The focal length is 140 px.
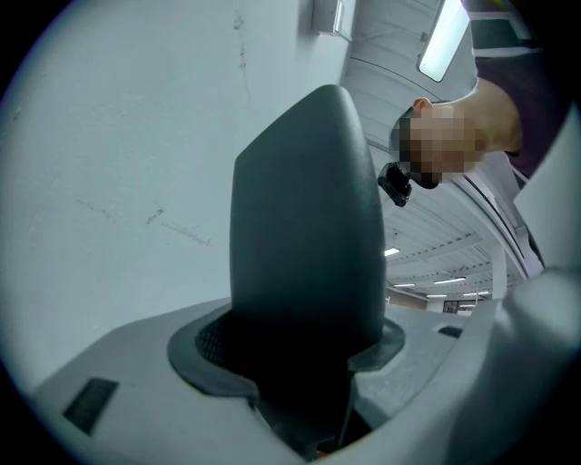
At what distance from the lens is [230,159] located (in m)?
0.142

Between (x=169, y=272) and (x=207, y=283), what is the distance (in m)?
0.085

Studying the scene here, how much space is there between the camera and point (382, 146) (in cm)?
123.3

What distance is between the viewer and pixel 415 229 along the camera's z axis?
2.043 m

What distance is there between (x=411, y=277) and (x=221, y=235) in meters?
6.102

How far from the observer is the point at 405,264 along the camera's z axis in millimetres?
3336

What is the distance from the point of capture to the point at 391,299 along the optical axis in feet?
15.583

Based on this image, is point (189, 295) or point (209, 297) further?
point (209, 297)

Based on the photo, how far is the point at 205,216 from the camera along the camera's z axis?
0.138 meters

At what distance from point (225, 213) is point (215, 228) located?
2.4 centimetres

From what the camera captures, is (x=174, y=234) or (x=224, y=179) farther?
(x=224, y=179)

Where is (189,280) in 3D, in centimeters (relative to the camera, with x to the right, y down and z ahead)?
(-12.5, 6.0, 13.9)

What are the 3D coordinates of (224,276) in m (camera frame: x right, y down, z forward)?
(-0.123, 0.084, 0.231)

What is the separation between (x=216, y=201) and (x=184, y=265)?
8.2cm

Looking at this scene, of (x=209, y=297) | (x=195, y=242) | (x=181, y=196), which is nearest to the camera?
(x=181, y=196)

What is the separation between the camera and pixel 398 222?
6.858ft

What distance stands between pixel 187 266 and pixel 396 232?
10.258 feet

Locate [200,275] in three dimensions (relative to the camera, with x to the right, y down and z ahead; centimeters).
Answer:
(-12.2, 6.0, 15.9)

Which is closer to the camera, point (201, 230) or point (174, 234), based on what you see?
point (174, 234)

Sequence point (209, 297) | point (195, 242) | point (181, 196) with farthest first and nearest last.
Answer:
1. point (209, 297)
2. point (195, 242)
3. point (181, 196)

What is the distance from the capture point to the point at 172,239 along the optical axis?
4.03 inches

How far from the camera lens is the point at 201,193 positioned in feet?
0.392

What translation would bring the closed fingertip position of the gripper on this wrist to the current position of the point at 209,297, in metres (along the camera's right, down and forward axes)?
(-0.145, 0.057, 0.085)

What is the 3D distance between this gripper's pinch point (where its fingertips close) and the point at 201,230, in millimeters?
126

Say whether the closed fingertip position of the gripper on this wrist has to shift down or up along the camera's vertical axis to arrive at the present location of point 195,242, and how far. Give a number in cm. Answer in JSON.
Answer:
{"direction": "up", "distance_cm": 4.0}
